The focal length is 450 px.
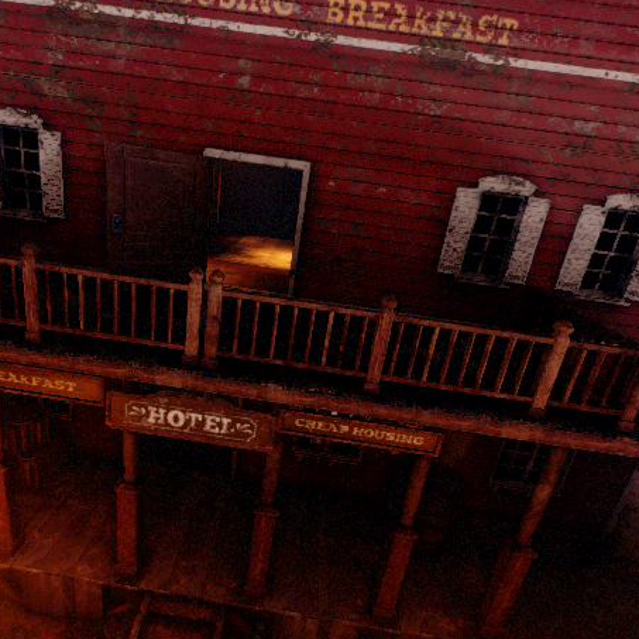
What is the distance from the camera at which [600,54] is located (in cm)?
718

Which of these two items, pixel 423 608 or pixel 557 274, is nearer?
pixel 423 608

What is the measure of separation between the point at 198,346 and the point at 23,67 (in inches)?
229

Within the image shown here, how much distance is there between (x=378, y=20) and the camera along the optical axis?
7.03m

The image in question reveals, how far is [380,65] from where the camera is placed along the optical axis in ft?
23.5

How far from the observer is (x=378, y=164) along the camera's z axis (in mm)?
7551

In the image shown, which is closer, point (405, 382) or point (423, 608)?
point (405, 382)

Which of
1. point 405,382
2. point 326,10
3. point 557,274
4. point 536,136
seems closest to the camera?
point 405,382

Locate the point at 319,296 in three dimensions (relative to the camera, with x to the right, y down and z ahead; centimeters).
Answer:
(-4, -37, 816)

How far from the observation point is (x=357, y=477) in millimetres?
9213

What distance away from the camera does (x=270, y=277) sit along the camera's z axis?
989 centimetres

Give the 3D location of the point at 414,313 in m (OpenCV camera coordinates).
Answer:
(1.64, -0.06, 8.24)

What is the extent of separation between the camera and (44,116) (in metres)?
7.31

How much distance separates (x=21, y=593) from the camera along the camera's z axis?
679cm

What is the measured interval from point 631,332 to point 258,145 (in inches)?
281

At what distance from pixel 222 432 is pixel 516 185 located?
5.97 m

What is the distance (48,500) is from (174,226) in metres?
5.50

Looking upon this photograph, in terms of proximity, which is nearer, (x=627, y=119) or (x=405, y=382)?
(x=405, y=382)

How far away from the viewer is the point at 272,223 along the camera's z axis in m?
19.5

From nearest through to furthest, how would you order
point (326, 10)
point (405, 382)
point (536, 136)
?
point (405, 382)
point (326, 10)
point (536, 136)

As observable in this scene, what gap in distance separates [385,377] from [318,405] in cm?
84

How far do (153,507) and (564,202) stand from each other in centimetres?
884

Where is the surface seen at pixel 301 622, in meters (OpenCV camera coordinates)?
(-0.30, 4.65, 6.56)
